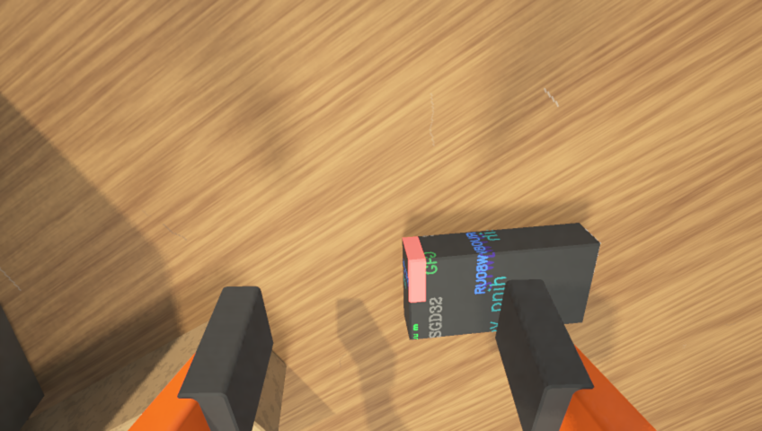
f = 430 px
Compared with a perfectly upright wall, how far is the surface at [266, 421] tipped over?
0°
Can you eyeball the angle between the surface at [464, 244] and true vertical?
0°
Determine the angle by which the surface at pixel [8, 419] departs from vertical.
0°
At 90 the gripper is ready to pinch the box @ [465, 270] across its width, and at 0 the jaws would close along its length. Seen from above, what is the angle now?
1°
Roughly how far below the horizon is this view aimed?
62°
